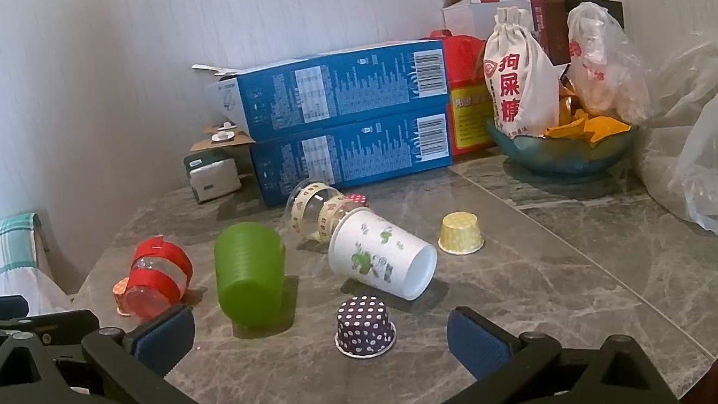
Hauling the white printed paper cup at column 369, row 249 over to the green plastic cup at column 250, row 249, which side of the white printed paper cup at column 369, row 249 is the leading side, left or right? left
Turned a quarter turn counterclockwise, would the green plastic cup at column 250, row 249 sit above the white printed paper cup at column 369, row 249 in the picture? no
